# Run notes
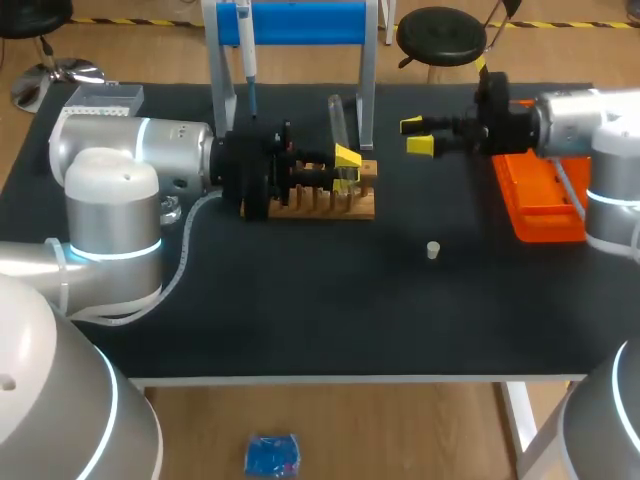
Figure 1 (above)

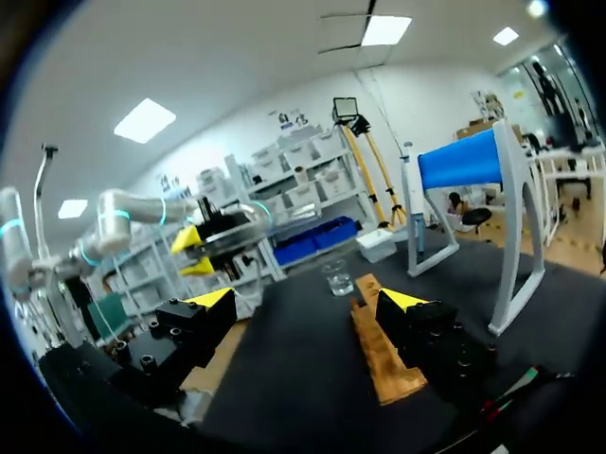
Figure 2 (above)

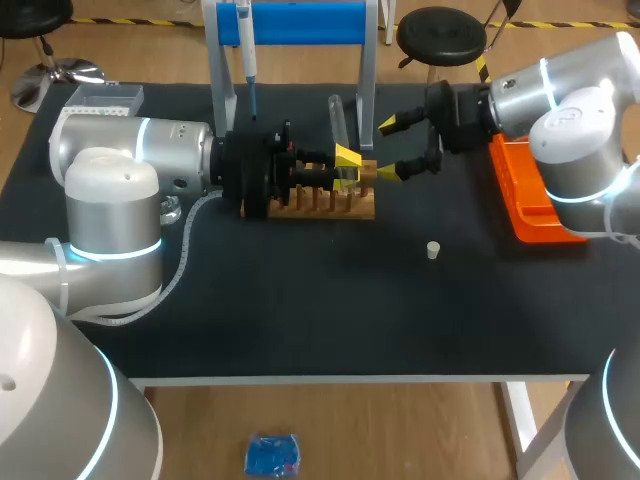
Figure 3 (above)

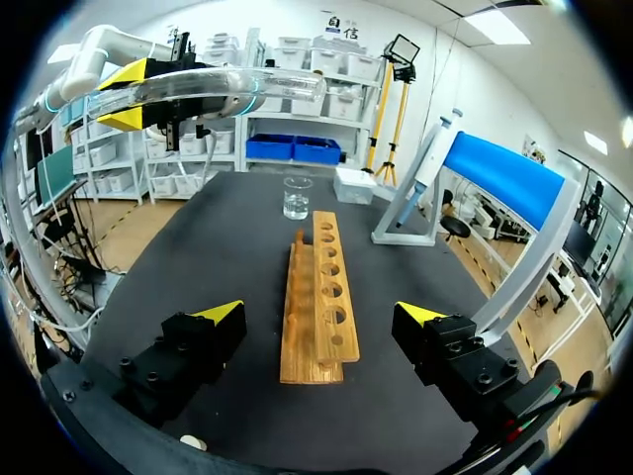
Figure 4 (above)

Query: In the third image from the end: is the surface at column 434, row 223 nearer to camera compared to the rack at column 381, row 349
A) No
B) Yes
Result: A
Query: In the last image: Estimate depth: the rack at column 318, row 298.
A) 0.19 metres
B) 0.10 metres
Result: A
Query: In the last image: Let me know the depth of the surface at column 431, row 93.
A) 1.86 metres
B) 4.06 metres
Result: A
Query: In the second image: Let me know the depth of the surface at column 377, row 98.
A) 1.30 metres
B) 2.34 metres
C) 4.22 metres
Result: B
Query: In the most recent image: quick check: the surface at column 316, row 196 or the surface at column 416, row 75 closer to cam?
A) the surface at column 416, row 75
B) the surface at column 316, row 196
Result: B
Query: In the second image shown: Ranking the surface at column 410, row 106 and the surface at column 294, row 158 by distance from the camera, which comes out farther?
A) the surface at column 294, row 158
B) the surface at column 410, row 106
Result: B
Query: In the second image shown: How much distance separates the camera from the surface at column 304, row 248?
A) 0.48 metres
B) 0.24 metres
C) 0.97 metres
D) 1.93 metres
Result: D
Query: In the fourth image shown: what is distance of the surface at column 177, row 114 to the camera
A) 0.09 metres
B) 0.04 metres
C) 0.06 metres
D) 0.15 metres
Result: D
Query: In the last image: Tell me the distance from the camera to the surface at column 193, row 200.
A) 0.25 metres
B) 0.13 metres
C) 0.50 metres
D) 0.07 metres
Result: C
